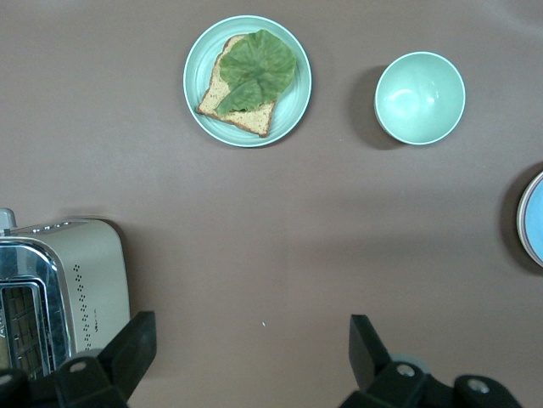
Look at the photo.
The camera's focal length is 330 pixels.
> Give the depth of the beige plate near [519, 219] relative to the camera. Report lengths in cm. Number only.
52.7
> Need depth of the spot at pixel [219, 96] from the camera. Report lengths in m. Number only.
0.508
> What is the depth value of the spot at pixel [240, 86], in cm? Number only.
49.6
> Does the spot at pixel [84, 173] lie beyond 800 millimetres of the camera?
no
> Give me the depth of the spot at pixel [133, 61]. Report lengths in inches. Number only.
20.6
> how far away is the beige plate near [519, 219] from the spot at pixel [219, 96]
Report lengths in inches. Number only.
20.4
